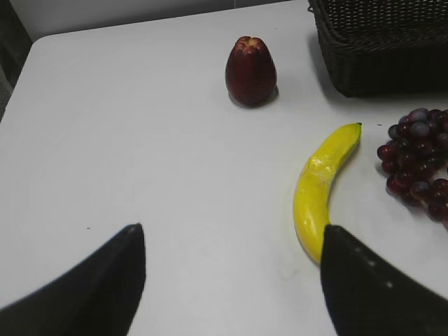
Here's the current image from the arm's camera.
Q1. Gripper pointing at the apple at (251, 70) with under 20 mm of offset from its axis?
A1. No

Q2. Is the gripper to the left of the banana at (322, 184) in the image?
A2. Yes

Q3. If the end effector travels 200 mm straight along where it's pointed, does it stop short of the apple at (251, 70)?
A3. Yes

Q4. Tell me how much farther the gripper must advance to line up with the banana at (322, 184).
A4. Approx. 219 mm

